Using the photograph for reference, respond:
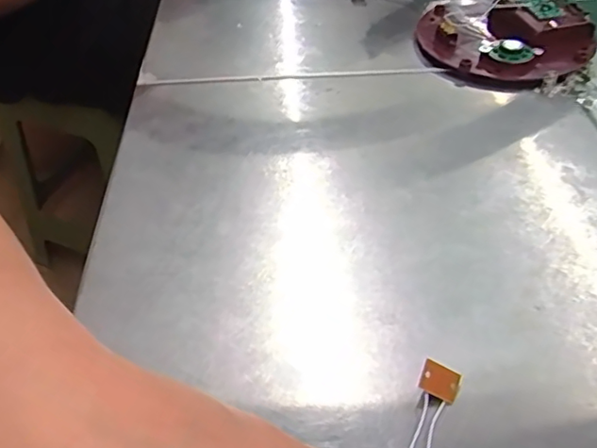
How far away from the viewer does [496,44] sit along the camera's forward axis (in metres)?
0.41

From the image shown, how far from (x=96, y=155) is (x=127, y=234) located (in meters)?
0.69

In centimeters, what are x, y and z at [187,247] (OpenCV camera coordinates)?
(-5.9, 1.2, 29.5)

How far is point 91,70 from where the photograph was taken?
752mm

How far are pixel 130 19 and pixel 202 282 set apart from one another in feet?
1.74

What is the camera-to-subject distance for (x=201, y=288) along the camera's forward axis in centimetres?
27.7

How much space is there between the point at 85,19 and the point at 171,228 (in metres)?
0.53

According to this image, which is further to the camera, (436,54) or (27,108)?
(27,108)

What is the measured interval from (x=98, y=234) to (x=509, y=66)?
290mm

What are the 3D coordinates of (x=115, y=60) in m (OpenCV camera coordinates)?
(-0.244, -0.217, 0.733)

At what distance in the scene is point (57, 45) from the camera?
74.5 centimetres

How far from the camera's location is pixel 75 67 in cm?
75.6

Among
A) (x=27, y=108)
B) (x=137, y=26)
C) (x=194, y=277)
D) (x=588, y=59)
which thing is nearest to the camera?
(x=194, y=277)

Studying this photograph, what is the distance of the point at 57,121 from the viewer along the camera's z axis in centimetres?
91.7

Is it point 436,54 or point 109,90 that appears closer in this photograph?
point 436,54

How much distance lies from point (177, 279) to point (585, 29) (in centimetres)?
33.9

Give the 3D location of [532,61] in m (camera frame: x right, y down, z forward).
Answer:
(0.157, -0.110, 0.397)

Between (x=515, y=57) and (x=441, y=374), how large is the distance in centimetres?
25.3

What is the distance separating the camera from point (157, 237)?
0.992 ft

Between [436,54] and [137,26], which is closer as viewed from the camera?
[436,54]

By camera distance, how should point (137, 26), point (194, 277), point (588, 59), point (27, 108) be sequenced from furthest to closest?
point (27, 108)
point (137, 26)
point (588, 59)
point (194, 277)

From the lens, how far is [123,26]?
27.63 inches

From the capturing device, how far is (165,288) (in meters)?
0.28
